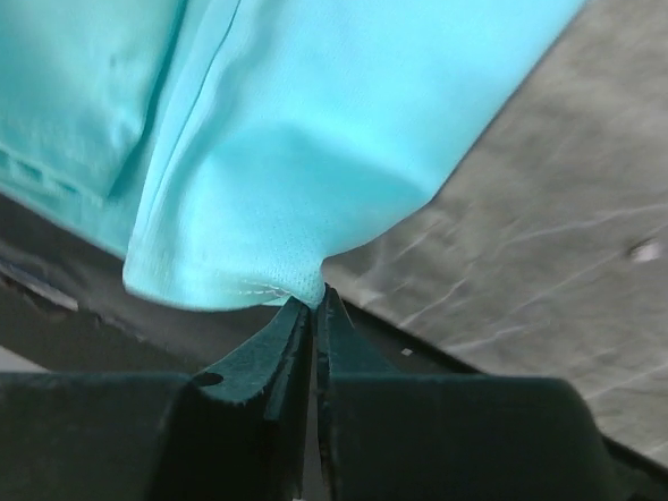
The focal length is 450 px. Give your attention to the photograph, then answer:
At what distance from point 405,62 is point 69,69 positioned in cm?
11.3

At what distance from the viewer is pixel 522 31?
0.13 m

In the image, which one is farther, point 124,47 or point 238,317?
point 238,317

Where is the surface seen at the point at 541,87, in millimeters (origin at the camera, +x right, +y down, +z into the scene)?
(63, -50, 135)

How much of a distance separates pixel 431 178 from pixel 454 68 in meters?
0.04

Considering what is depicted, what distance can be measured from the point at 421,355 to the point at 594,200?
0.09m

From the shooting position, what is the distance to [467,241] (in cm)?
16.1

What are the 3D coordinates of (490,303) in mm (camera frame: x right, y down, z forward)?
(60, 20, 170)

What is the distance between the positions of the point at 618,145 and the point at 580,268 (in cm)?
4.3

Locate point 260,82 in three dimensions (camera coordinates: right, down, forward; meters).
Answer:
(-0.024, -0.054, 0.143)

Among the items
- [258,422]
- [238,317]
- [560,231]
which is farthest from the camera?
[238,317]

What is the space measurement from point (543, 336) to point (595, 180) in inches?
2.45

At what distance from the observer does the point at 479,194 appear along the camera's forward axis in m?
0.15

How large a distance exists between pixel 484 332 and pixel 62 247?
184 mm

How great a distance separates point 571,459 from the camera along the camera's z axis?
0.099ft

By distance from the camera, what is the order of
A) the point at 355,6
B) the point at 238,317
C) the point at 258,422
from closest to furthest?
1. the point at 258,422
2. the point at 355,6
3. the point at 238,317

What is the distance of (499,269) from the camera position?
163 mm

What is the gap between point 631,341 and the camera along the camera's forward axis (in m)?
0.17

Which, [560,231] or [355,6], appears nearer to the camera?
[355,6]

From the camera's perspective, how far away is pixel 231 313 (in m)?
0.20

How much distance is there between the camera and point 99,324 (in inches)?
8.28

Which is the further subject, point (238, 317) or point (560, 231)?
point (238, 317)

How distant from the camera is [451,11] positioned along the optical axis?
0.13 metres
